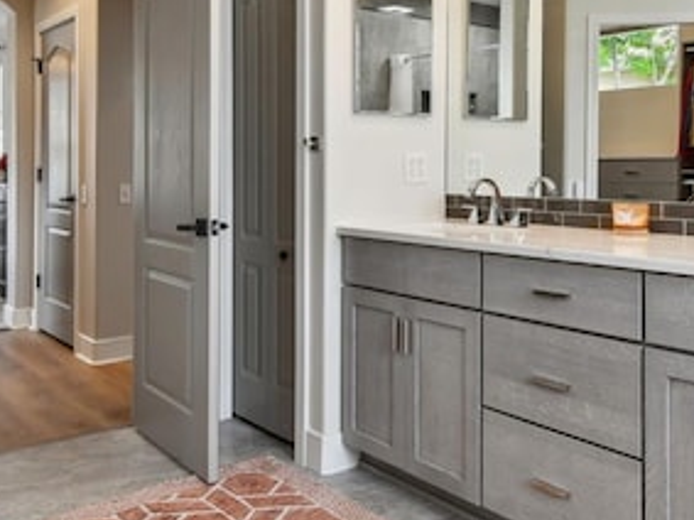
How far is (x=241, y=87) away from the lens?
141 inches

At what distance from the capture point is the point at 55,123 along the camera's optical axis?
17.1 ft

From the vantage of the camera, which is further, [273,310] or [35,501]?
[273,310]

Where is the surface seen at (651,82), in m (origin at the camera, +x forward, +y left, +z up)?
(2.66, -1.06, 0.62)

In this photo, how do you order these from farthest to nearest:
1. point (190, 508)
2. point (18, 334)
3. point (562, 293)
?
point (18, 334) > point (190, 508) > point (562, 293)

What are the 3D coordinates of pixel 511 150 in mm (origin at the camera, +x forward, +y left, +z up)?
(3151, -667, 449)

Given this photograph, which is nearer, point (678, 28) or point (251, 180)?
point (678, 28)

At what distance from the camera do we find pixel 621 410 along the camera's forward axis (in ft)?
6.94

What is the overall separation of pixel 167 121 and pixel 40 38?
2.87m

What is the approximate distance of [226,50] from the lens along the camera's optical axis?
141 inches

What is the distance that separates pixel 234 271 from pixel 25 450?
45.2 inches

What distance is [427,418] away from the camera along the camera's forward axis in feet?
8.99

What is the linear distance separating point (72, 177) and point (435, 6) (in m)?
2.94

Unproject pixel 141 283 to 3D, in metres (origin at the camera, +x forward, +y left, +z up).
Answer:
(3.47, 0.90, -0.09)

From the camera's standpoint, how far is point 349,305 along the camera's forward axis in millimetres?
3055

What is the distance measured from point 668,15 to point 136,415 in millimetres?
2732

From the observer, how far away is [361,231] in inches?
114

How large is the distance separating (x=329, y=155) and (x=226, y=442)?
1.36 meters

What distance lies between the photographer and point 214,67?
2.79m

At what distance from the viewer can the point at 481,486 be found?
255 cm

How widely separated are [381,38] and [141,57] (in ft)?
3.51

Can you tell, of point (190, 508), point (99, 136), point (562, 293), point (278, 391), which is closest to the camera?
point (562, 293)
